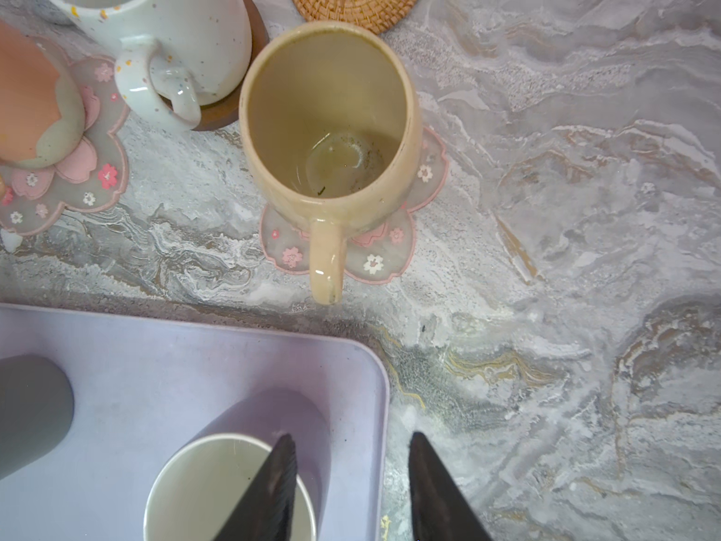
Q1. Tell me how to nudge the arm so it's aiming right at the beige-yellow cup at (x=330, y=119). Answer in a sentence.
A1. Aiming the tool tip at the beige-yellow cup at (x=330, y=119) without moving forward requires 0.011 m to the left and 0.078 m up.

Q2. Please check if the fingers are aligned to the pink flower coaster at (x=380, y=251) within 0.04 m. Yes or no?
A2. yes

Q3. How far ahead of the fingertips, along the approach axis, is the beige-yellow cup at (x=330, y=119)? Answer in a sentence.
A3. To be level with the beige-yellow cup at (x=330, y=119), the gripper must still advance 0.174 m.

